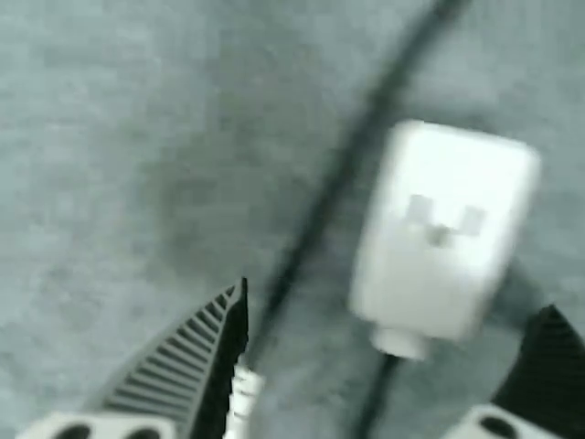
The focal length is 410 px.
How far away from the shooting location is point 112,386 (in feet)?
0.268

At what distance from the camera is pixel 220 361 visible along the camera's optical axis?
0.303 feet

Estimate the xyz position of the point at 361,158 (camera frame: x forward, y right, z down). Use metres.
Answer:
(0.120, 0.021, -0.018)

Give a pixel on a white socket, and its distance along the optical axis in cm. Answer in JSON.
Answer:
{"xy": [443, 230], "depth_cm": 10.1}

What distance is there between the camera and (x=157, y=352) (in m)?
0.091

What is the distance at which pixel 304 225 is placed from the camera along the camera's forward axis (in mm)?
126

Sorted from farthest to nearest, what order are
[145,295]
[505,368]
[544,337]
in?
[145,295], [505,368], [544,337]

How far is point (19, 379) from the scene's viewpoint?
0.154 m

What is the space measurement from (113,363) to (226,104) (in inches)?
3.82

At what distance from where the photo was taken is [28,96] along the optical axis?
142mm

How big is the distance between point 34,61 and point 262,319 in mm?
117

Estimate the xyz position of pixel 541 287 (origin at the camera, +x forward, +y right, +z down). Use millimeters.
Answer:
(114, 69, 18)

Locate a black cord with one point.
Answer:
[338, 192]

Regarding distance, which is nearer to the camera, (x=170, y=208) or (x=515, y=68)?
(x=515, y=68)

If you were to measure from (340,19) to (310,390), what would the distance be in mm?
112

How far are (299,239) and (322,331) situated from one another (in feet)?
0.097

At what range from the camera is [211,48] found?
128mm

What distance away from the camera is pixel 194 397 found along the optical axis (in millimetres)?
79

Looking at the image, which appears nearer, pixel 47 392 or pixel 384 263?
pixel 384 263
